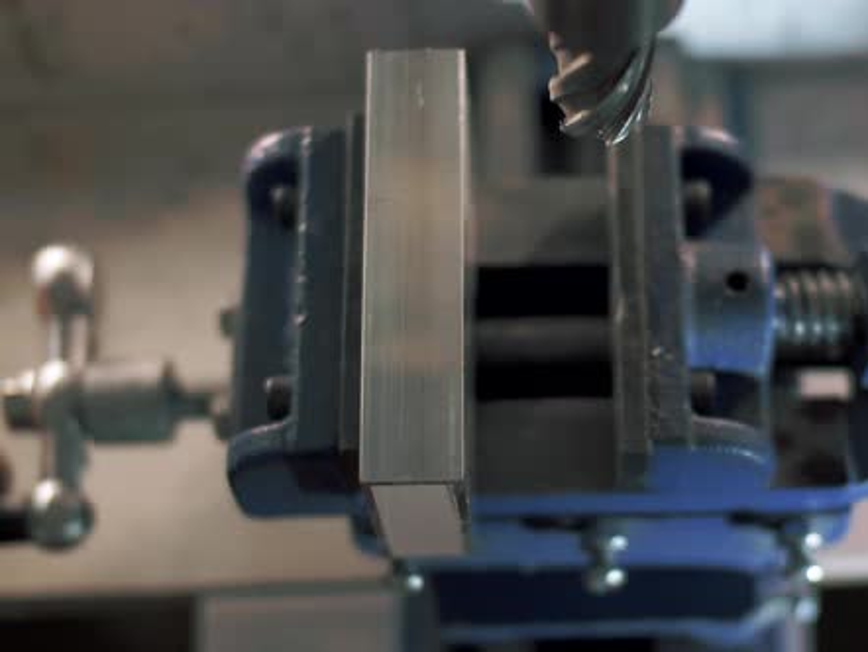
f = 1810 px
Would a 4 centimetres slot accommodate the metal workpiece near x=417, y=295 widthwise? Yes.
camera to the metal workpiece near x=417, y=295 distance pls About 43.0 centimetres.
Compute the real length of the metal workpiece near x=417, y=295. About 12.0 centimetres.
